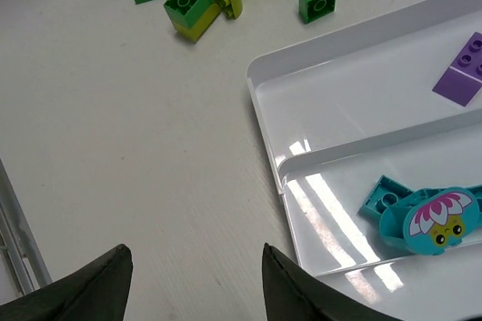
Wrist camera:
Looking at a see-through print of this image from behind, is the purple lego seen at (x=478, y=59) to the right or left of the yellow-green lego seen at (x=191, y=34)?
Left.

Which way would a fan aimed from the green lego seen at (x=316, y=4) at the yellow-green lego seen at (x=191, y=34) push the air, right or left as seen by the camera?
Left.

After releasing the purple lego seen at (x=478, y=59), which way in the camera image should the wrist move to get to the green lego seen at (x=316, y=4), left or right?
Left.

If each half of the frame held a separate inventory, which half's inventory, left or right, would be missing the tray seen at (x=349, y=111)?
Left.

